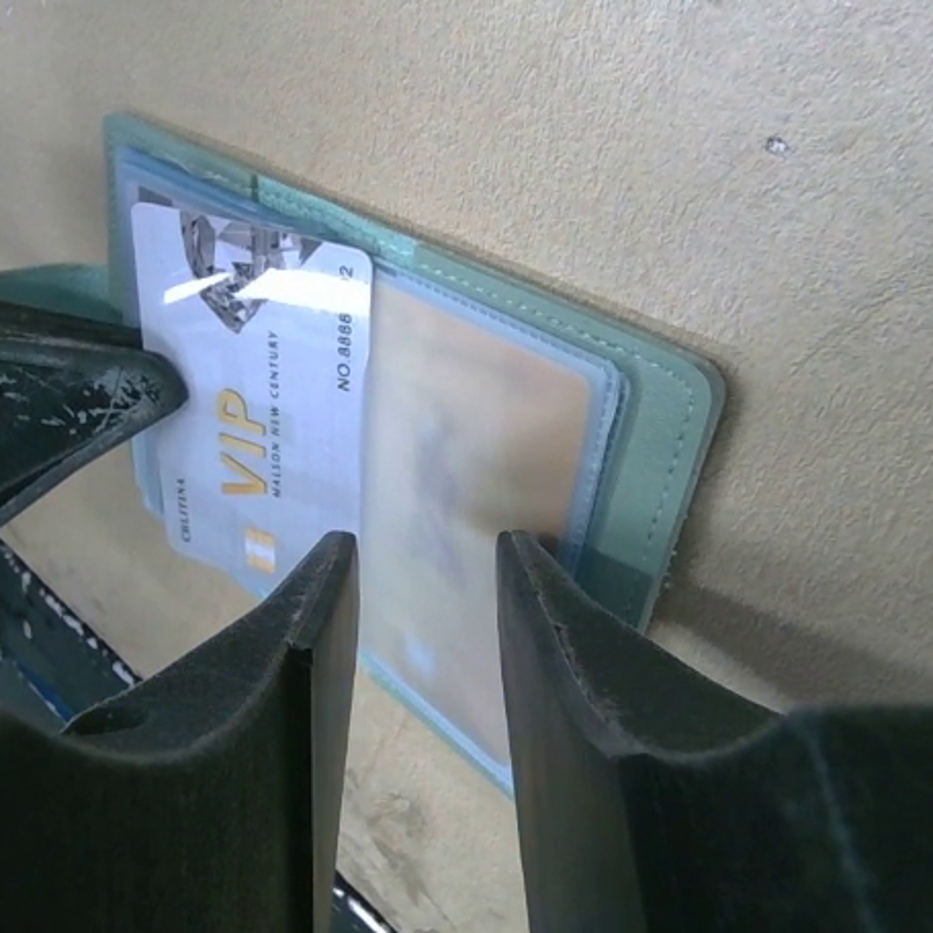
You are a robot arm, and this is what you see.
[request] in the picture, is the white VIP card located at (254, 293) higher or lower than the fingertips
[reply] higher
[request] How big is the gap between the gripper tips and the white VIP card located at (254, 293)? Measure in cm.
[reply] 6.2 cm
